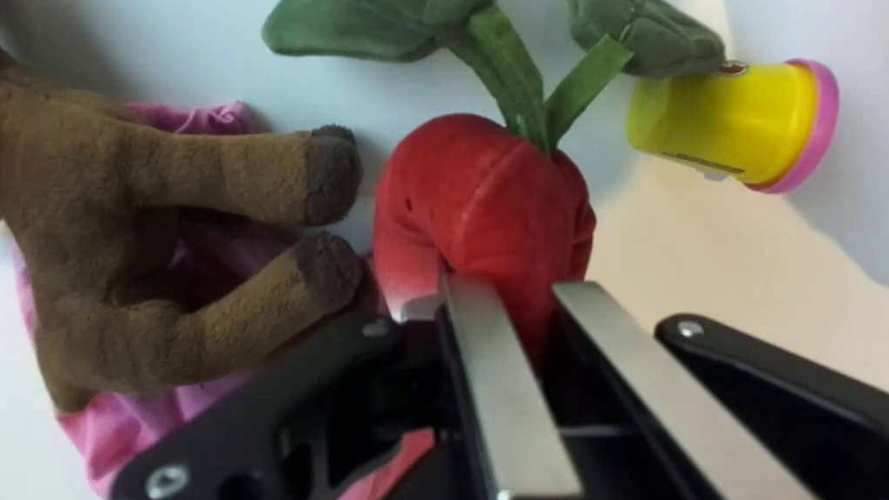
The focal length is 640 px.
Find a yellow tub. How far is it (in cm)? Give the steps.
Pixel: (727, 124)
Edges: (732, 65), (732, 176)
Size in the image = 176 − 65 = 111 px
True size ≈ 4.1 cm
Distance = focal length × true size / size in the image = 640 × 4.1 / 111 = 23.6 cm
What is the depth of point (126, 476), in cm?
7.6
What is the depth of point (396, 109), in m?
0.265
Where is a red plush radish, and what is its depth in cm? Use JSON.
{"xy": [500, 203], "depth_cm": 12.8}
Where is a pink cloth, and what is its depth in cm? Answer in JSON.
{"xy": [221, 115], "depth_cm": 25.4}
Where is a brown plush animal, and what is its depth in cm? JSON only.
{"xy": [73, 150], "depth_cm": 20.2}
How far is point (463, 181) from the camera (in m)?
0.134
